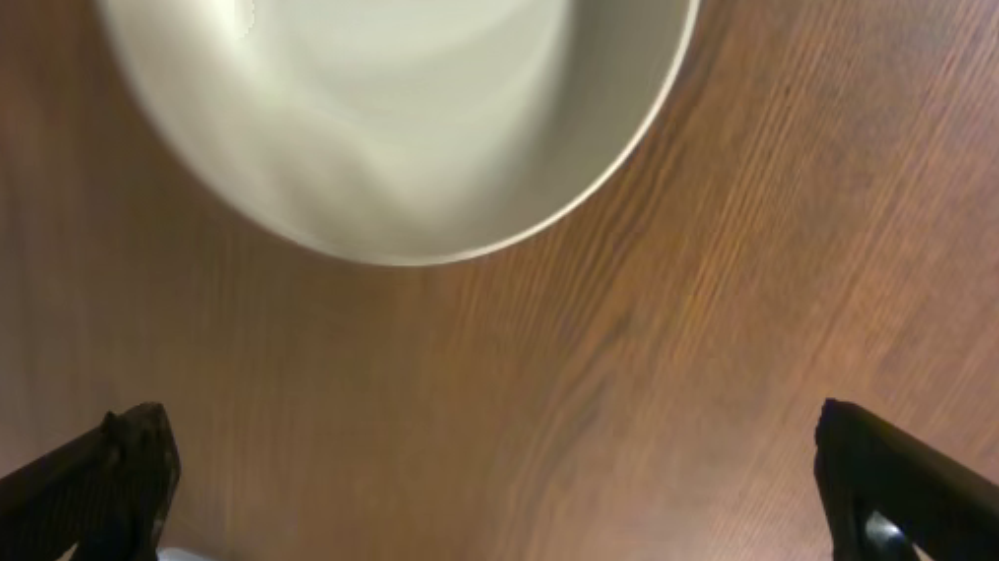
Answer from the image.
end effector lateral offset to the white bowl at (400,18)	Left by 3.2 cm.
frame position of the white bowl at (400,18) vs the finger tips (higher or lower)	Higher.
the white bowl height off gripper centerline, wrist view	Up by 3.4 cm.
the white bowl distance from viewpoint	24.9 cm.
